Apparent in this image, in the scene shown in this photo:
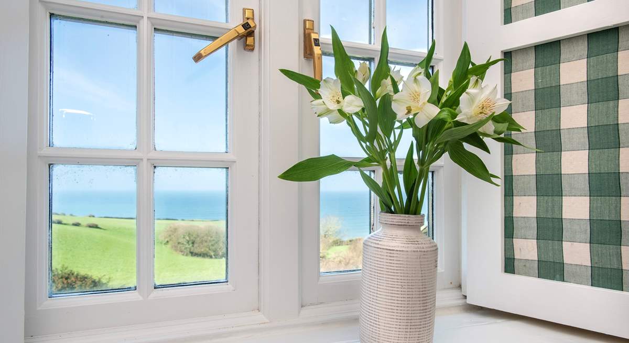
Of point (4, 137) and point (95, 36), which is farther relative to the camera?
point (95, 36)

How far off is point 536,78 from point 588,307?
0.56 m

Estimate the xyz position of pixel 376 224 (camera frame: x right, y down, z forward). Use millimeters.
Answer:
(174, 150, 1104)

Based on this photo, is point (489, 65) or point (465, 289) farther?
point (465, 289)

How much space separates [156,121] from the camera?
3.00 feet

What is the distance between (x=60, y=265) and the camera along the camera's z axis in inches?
33.0

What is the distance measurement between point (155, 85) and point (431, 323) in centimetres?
80

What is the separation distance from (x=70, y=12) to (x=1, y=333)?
64cm

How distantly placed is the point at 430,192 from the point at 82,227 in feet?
3.01

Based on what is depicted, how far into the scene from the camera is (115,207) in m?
0.88

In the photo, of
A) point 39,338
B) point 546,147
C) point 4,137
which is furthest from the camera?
point 546,147

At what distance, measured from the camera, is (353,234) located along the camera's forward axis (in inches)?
42.8

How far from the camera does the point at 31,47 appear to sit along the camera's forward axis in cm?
81

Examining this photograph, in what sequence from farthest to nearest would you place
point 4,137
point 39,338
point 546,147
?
point 546,147 > point 39,338 > point 4,137

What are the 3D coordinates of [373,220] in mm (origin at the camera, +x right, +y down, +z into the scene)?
(167, 138, 1104)

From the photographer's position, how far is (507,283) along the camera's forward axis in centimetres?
100

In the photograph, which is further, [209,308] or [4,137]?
[209,308]

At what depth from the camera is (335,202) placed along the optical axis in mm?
1068

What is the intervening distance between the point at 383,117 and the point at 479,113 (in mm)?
168

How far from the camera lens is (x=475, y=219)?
1.06m

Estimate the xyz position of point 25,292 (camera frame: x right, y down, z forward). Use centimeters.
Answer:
(-59, 25, 79)

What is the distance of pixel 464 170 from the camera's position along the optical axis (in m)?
1.13

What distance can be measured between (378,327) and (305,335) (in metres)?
0.23
